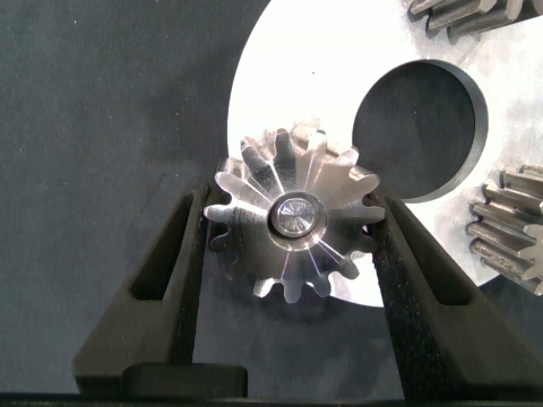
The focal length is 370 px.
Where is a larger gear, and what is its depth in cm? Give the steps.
Pixel: (295, 215)
Opposite edges: (265, 294), (321, 133)
Size in pixels = sqrt((321 - 265)^2 + (294 - 133)^2) = 170 px
True size ≈ 4.9 cm
Distance from the camera = focal length * true size / size in pixels = 370 * 4.9 / 170 = 10.7 cm
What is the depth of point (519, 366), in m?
0.065
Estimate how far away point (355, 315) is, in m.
0.158
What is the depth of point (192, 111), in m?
0.131
